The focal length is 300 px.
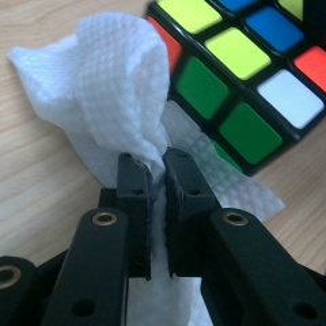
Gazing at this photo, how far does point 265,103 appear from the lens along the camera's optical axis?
0.078m

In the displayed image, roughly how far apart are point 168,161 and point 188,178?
0.011 meters

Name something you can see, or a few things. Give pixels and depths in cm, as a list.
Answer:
- bunched white wipe (123,87): 6.9 cm

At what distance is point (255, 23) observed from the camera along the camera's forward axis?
0.091m

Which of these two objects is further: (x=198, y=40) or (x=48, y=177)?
(x=48, y=177)

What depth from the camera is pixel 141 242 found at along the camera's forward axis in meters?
0.066

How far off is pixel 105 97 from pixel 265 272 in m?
0.050

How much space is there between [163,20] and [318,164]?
4.37 inches

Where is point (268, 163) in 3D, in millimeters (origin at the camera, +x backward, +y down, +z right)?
(-89, 0, 30)

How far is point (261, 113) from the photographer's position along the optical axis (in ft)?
0.259

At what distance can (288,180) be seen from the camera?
0.467ft

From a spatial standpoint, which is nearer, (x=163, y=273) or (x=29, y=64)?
(x=163, y=273)

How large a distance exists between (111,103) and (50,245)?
0.059 m

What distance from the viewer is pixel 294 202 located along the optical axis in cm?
13.7

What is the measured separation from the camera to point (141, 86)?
74mm

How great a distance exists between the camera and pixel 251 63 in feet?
0.273

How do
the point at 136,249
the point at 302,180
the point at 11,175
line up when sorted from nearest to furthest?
the point at 136,249 < the point at 11,175 < the point at 302,180

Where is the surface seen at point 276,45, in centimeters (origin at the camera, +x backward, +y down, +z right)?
(-8.9, -3.4, 3.2)
